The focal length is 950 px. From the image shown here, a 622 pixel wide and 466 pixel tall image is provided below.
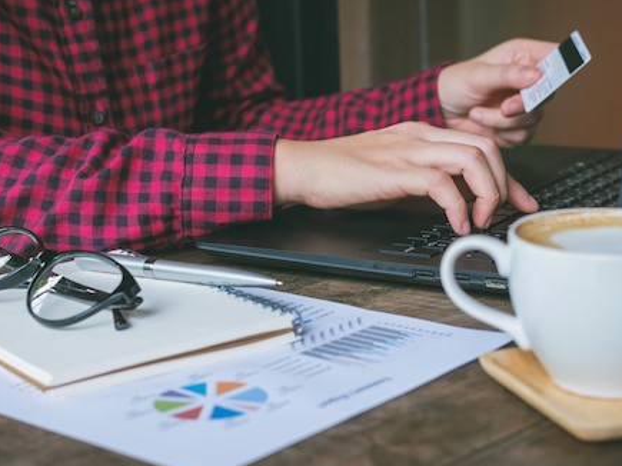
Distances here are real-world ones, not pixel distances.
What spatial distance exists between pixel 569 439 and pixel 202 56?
3.55ft

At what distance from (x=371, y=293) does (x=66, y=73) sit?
716 mm

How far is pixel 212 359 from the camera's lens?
59cm

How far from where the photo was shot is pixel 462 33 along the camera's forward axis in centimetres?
245

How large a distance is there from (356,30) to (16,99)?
45.8 inches

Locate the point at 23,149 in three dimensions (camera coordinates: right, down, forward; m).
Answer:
(-0.29, -0.09, 0.97)

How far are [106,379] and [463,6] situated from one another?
205cm

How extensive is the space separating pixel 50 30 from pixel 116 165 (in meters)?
0.43

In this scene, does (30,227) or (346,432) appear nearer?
(346,432)

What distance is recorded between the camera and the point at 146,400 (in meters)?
0.53

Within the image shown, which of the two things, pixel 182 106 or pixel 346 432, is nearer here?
pixel 346 432

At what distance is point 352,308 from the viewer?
0.69 metres

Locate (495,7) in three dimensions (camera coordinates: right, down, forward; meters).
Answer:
(0.46, -0.57, 2.38)

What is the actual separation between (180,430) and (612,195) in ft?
2.04

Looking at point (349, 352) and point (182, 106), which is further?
point (182, 106)

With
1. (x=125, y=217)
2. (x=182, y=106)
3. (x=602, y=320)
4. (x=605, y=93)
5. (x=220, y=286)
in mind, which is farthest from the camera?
(x=605, y=93)

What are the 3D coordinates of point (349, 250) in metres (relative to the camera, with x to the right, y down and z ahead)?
(0.03, 0.01, 0.80)

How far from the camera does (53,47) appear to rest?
1.27m

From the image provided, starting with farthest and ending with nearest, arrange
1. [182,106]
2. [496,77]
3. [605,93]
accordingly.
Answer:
[605,93] > [182,106] > [496,77]

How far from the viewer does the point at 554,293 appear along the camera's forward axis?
47 centimetres

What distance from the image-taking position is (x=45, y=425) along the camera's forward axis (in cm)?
51

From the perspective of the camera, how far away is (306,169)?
916mm

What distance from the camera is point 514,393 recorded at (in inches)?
20.7
